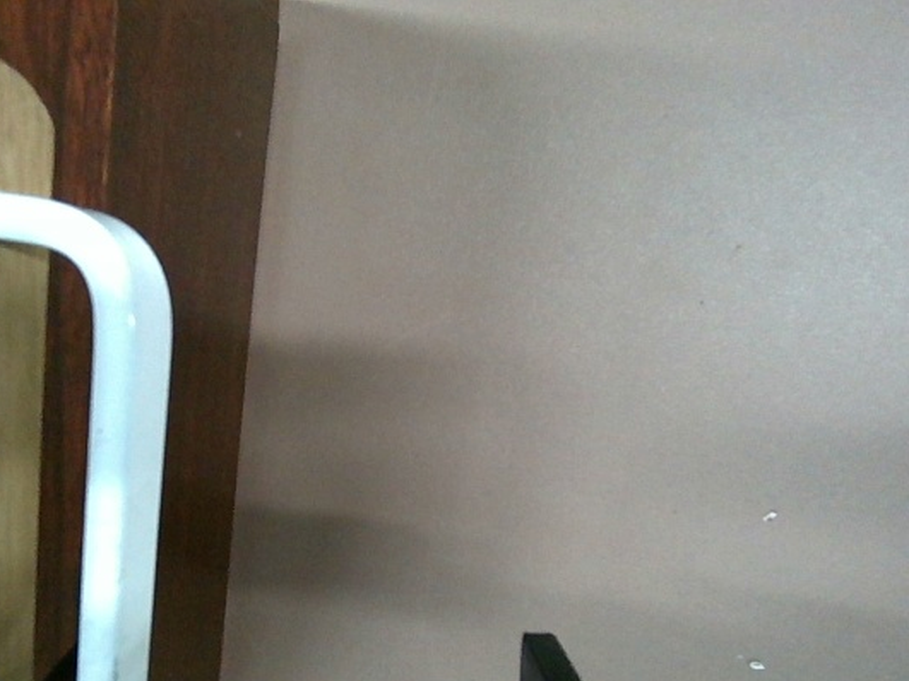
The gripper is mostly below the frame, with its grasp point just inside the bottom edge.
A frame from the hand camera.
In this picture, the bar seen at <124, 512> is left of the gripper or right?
Left
